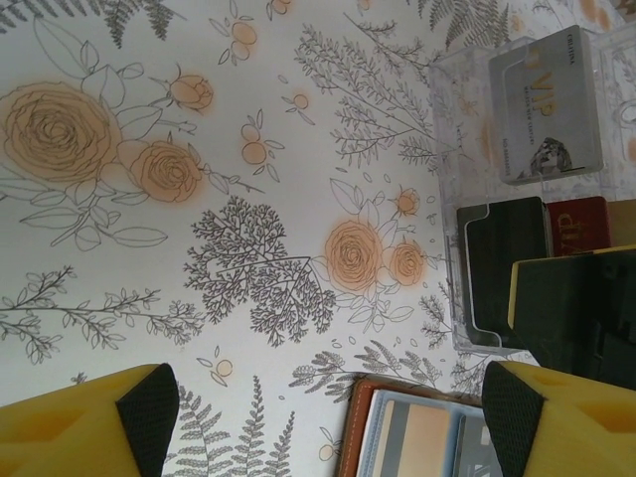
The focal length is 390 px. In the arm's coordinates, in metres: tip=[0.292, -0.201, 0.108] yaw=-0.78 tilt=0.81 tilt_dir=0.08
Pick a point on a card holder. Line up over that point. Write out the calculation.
Card holder: at (417, 435)
Going straight down, the gripper lands at: (207, 341)
Gap right in the picture ≈ 0.118 m
Gap up in the picture ≈ -0.061 m
Picture right, in the arm's axes = (cos(yaw), sin(yaw)) = (cos(-0.78), sin(-0.78)) = (0.711, -0.703)
Picture up, in the arm's axes = (-sin(yaw), cos(yaw)) = (0.703, 0.711)
Move = gap right × picture right + gap up × picture up = 0.118 × (0.711, -0.703) + (-0.061) × (0.703, 0.711) = (0.041, -0.126) m
New position = tip + move = (0.292, -0.201) + (0.041, -0.126) = (0.333, -0.327) m
Length of the move = √(0.041² + (-0.126)²) = 0.133 m
Lined up to begin with (within 0.02 m)? 0.133 ≥ 0.02, so no
